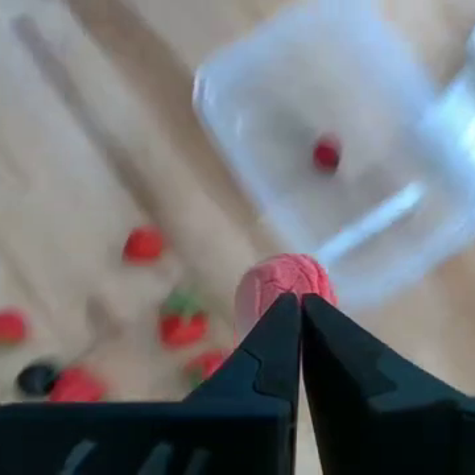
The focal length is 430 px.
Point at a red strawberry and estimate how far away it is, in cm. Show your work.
Pixel: (144, 243)
Opposite edges: (124, 245), (162, 245)
Size in the image = 162 − 124 = 38 px
Real size ≈ 2.5 cm
Distance from the camera = focal length × real size ÷ size in the image = 430 × 2.5 ÷ 38 = 28.3 cm
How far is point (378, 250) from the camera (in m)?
0.30
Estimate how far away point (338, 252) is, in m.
0.30
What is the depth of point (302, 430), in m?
0.28
